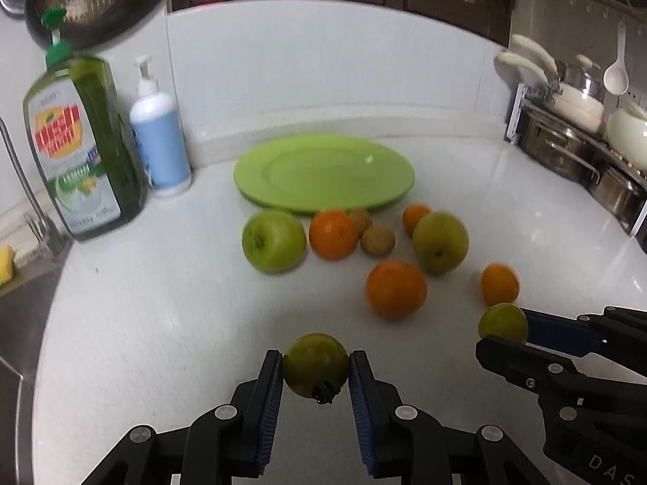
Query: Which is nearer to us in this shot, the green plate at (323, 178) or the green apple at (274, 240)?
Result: The green apple is in front.
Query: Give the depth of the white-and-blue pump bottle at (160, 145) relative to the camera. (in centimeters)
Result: 27.0 cm from the camera.
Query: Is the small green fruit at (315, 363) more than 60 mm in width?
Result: no
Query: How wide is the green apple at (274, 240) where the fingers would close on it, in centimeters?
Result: I'd say 5.0 cm.
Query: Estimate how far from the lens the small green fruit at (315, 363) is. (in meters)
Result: Close to 0.109 m.
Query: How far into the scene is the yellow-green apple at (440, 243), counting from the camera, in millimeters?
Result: 207 mm, roughly.
